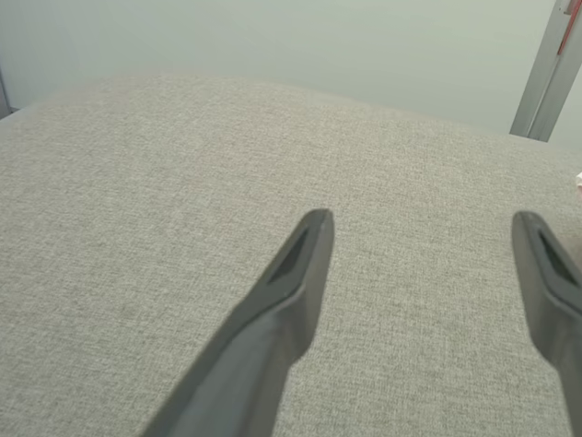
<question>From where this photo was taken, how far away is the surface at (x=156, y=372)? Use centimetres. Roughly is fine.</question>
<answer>I'd say 22 cm.</answer>
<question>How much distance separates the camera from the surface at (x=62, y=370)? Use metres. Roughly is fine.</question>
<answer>Somewhere near 0.22 m.</answer>
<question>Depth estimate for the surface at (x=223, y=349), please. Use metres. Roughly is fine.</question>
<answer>That's 0.07 m.</answer>
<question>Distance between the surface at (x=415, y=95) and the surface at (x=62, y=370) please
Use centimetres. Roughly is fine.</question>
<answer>68 cm or so.</answer>
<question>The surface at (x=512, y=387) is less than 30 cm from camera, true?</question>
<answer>Yes.</answer>
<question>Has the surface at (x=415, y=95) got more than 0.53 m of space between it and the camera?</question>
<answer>Yes.</answer>
